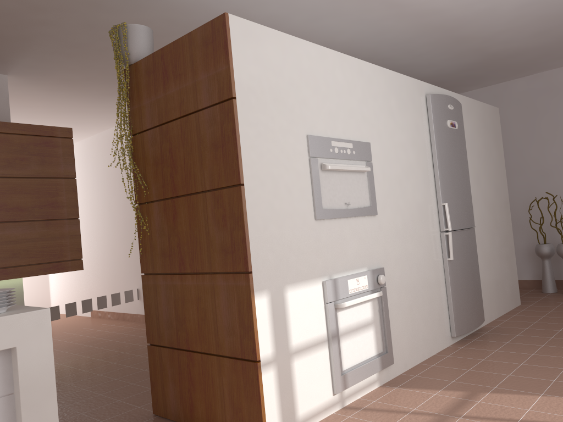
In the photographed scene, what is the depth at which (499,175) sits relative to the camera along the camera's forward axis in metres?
4.79

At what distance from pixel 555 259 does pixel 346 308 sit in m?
4.02

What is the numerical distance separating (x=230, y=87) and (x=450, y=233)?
7.14 feet

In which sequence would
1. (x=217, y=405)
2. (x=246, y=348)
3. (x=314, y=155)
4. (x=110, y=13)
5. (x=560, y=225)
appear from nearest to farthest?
(x=246, y=348) → (x=217, y=405) → (x=314, y=155) → (x=110, y=13) → (x=560, y=225)

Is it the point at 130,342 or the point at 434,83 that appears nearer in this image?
the point at 130,342

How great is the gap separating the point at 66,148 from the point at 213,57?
2298 millimetres

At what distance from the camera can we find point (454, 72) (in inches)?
209

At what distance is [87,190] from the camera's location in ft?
22.4

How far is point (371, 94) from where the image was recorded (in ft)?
10.3

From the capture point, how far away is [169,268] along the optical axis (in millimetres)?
2612

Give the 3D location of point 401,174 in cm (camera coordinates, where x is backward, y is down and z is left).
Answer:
(-333, -25, -82)

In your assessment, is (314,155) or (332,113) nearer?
(314,155)

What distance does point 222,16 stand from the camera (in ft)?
7.38

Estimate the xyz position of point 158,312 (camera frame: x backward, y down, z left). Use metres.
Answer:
(-2.70, 0.56, 0.68)

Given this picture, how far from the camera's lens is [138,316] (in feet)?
19.8

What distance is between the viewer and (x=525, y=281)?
5.81 meters

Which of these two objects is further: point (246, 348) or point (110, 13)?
point (110, 13)

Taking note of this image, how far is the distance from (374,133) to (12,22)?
8.10 ft

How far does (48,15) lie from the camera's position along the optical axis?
3.15 meters

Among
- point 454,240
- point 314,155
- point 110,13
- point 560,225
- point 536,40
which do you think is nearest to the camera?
point 314,155

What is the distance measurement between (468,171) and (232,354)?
2.73m

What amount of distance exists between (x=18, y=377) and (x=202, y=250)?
1059 mm

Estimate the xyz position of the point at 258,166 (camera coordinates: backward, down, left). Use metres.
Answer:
(-2.31, -0.21, 0.11)
